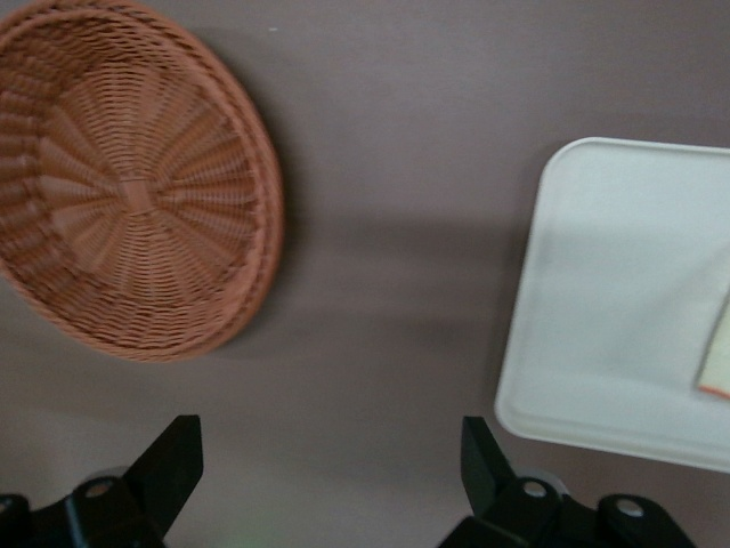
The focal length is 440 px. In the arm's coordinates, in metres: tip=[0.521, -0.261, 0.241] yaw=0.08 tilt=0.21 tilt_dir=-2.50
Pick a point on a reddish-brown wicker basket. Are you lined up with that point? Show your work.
Reddish-brown wicker basket: pixel (143, 219)
Spot straight below the gripper: (400, 265)
Offset right in the image ≈ -0.233 m
Offset up in the image ≈ 0.041 m
Image right, in the arm's axes = (cos(yaw), sin(yaw)) = (cos(0.08), sin(0.08)) = (0.997, 0.080)
Image up, in the arm's axes = (-sin(yaw), cos(yaw)) = (-0.080, 0.997)
Move = offset right × image right + offset up × image up = -0.233 × (0.997, 0.080) + 0.041 × (-0.080, 0.997) = (-0.236, 0.022) m
Goal = tip + move = (0.521, -0.261) + (-0.236, 0.022) = (0.285, -0.239) m
Distance to move = √((-0.236)² + 0.022²) = 0.237 m
Lined up (within 0.02 m)? 0.237 ≥ 0.02, so no
